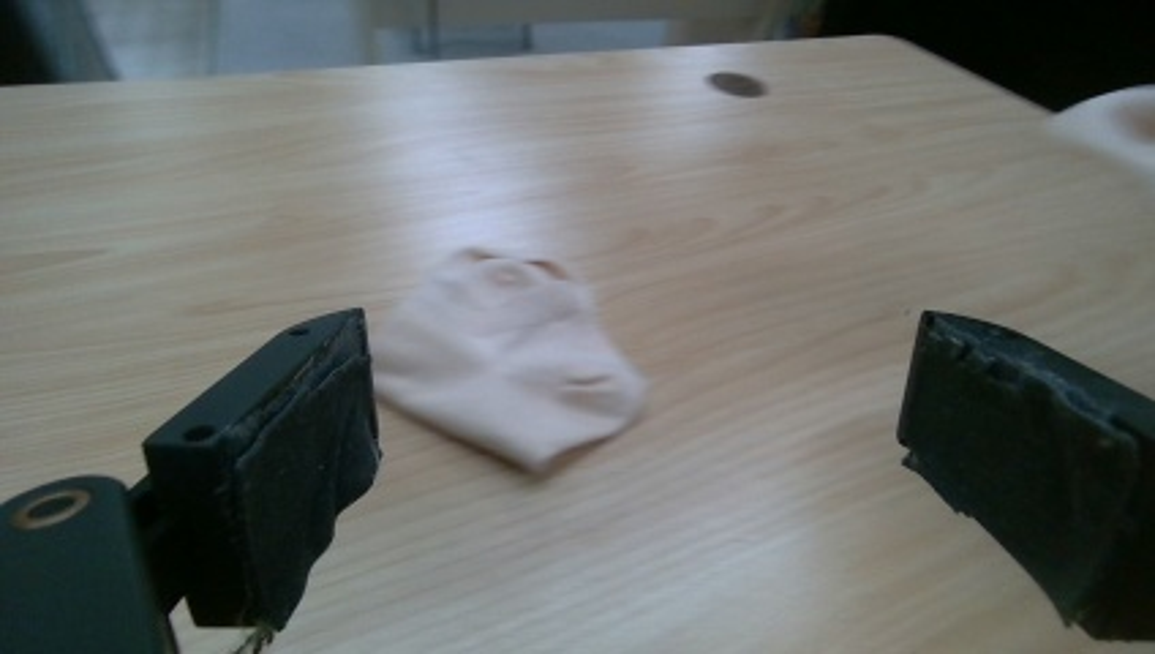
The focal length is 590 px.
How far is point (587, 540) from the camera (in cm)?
18.5
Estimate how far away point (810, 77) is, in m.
0.504
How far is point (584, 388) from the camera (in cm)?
22.1
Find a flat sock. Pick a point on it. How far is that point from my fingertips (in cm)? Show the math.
Where the fingertips would meet: at (631, 361), depth ≈ 11.2 cm
Flat sock: at (513, 358), depth ≈ 22.9 cm
Ahead = object depth − fingertip depth = 22.9 − 11.2 = 11.7 cm
Right of the fingertips ≈ -3.4 cm
Down from the fingertips ≈ 0.6 cm
Total distance = √(ahead² + right² + down²) = √(11.7² + (-3.4)² + 0.6²) = 12.2 cm
